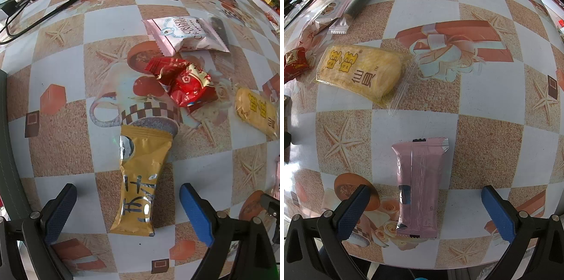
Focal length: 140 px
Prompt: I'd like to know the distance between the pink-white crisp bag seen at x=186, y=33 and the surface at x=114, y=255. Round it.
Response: 0.23 m

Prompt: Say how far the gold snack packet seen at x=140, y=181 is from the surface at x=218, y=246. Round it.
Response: 0.07 m

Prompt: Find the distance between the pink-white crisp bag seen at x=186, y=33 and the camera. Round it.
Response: 0.10 m

